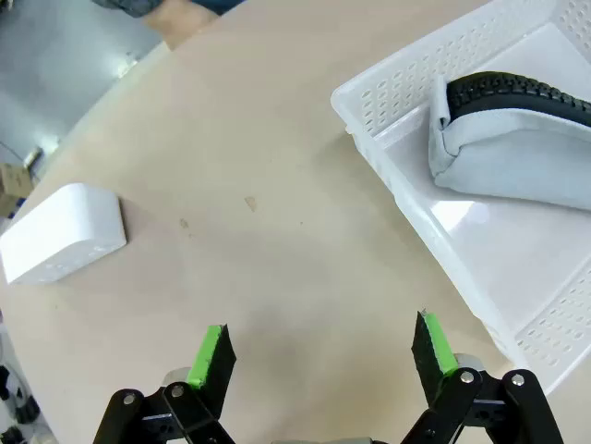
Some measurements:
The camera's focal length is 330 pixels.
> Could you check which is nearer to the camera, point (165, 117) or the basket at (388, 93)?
The basket at (388, 93).
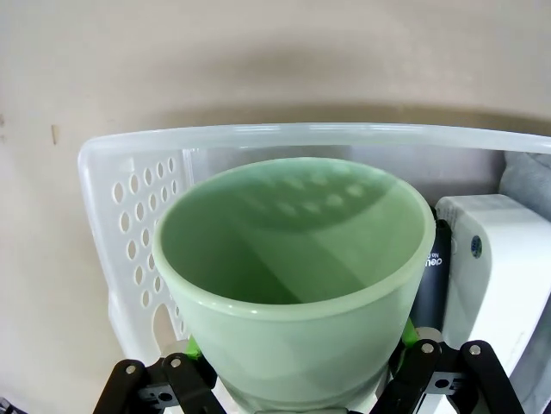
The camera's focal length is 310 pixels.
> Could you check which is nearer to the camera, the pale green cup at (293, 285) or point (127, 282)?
Point (127, 282).
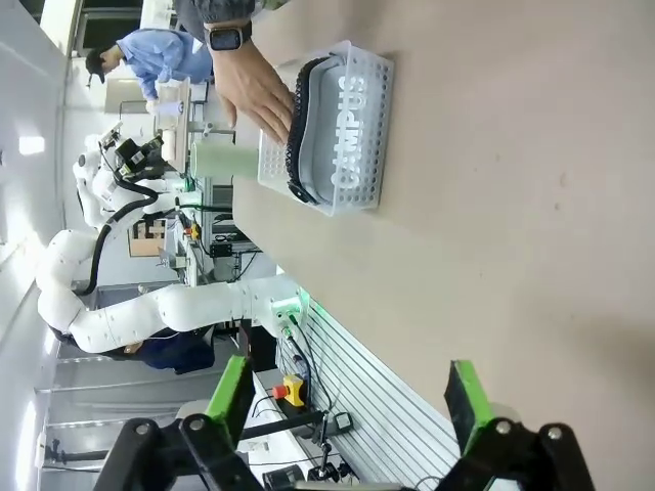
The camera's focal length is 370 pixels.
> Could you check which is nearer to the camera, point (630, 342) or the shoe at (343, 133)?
Point (630, 342).
